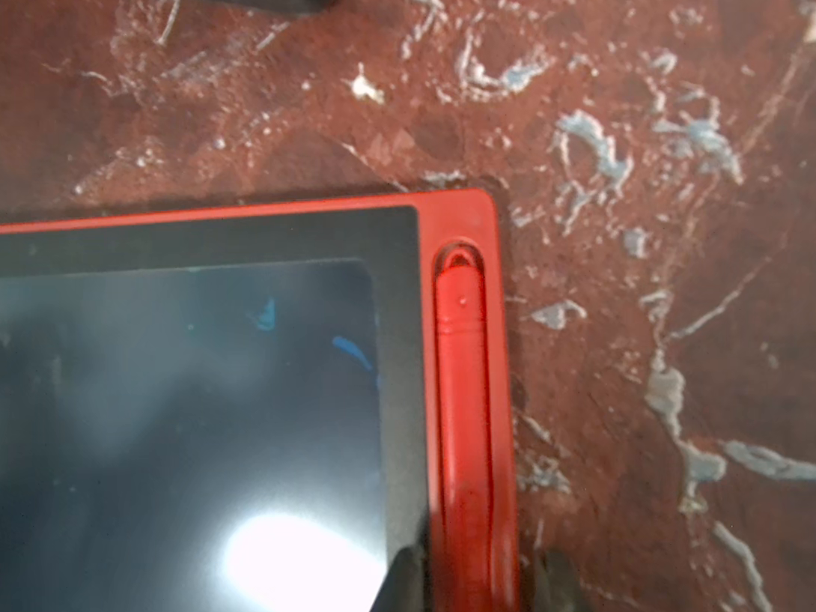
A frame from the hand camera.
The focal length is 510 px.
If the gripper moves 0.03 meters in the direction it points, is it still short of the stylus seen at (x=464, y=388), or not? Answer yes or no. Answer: no
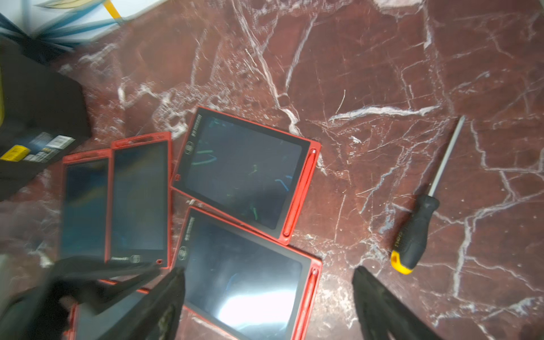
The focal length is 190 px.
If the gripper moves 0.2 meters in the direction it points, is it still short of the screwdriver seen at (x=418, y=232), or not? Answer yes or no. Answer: no
